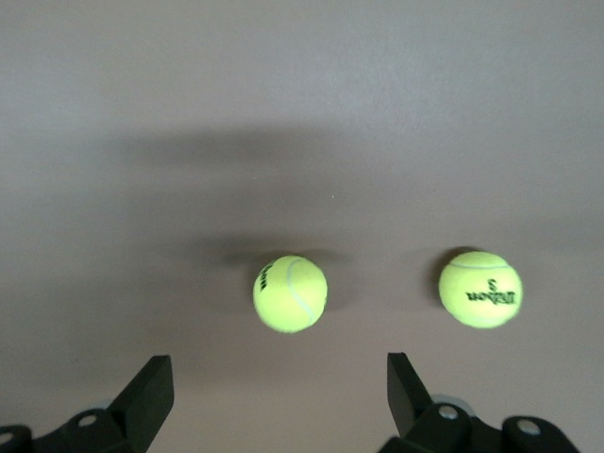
Does the width of the ball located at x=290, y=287 fall short of 90mm?
=> Yes
Toward which side of the frame must the black logo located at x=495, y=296 be moved to get to the ball? Say left or right.
=> left
